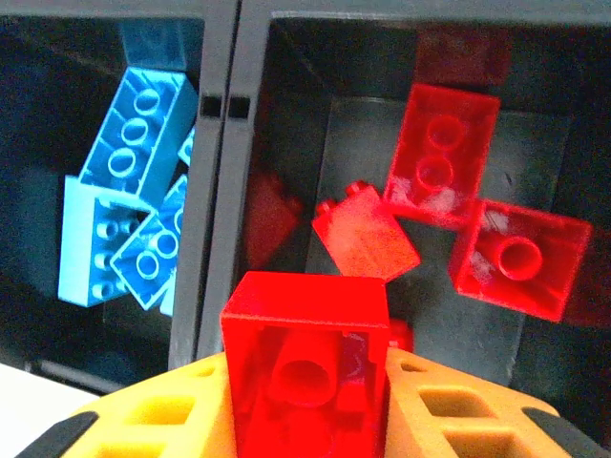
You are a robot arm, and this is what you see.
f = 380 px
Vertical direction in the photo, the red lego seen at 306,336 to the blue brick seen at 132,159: up.
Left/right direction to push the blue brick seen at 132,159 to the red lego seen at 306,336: right.
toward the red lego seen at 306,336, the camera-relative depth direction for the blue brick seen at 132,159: closer
